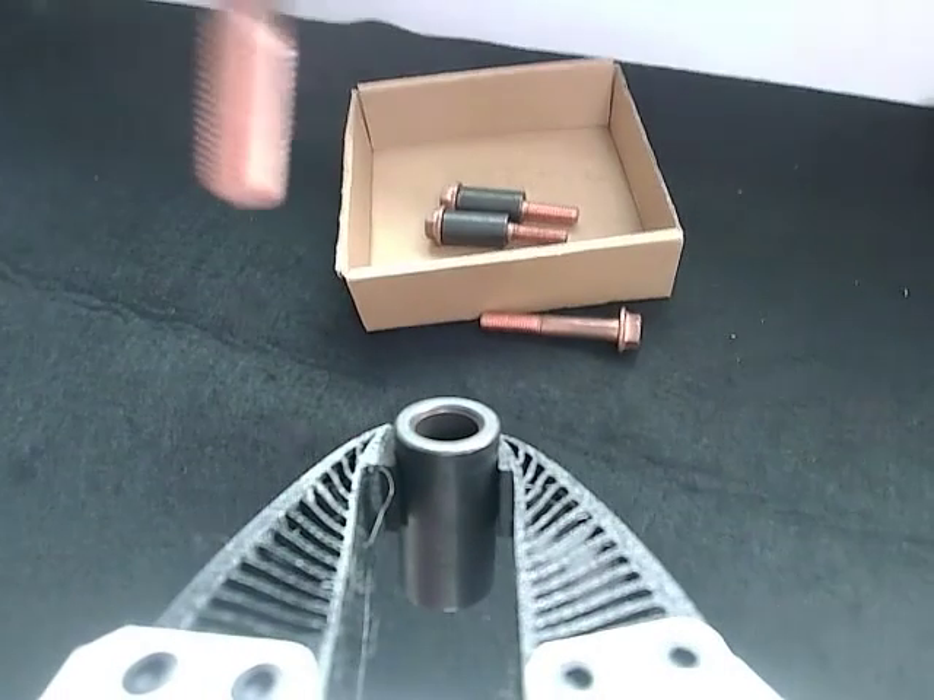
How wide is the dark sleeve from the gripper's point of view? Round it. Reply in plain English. My estimate is 2 centimetres.
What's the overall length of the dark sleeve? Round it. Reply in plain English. It comes to about 4 centimetres.
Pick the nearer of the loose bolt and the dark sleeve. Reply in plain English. The dark sleeve is the nearer one.
